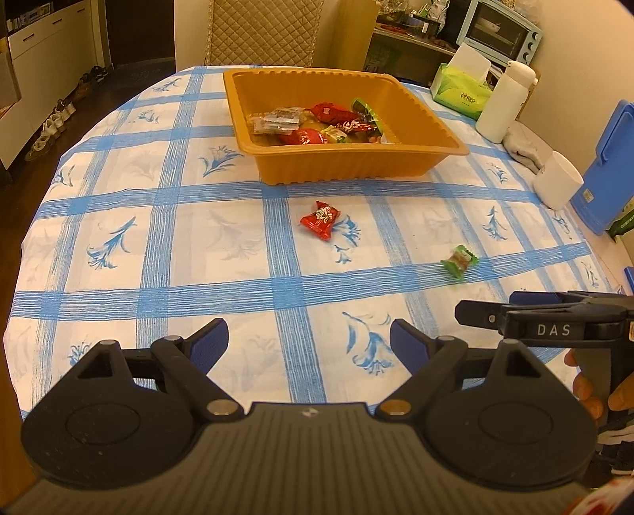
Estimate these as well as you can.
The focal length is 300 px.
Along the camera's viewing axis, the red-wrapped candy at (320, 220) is 275mm out.
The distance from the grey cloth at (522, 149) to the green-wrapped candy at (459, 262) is 410mm.
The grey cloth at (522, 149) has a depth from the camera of 467mm.
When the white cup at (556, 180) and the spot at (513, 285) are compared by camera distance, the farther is the white cup at (556, 180).
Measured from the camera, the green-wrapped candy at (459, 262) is 275mm away.
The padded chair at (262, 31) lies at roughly 895mm from the camera.
